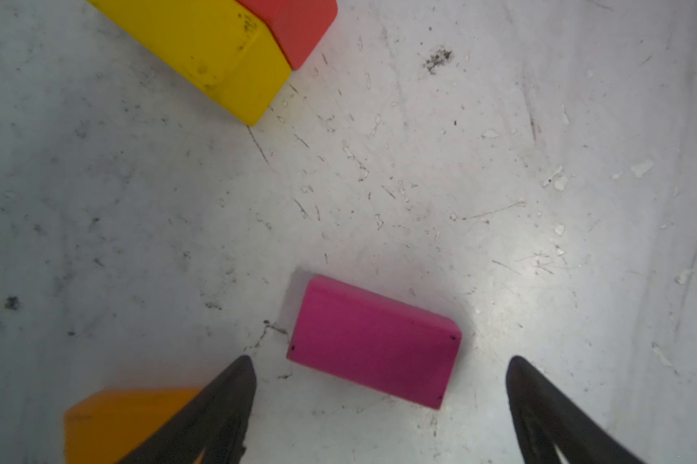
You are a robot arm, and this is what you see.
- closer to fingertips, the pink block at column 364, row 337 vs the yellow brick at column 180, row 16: The pink block.
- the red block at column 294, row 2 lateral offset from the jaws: Left by 2.8 centimeters.
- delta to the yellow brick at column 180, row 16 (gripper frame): Left by 6.3 centimeters, then up by 10.2 centimeters, then forward by 4.4 centimeters.
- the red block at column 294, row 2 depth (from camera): 9.1 centimeters.
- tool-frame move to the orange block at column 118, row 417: Left by 9.7 centimeters, then down by 1.9 centimeters, then back by 0.1 centimeters.
